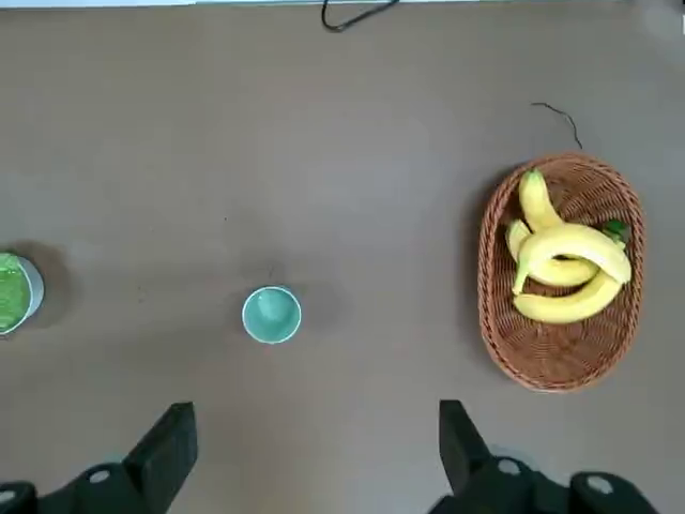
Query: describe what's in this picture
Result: A top-down view of a grayish surface with a wicker basket of bananas on the right, a small teal cup near the middle, a white container with something green in it at the left edge, and two black gripper parts at the bottom.
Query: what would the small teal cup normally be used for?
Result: holding a drink
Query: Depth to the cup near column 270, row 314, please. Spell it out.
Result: Sixty centimetres.
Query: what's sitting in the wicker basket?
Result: a few yellow bananas
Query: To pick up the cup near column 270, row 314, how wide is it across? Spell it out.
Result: Eight centimetres.
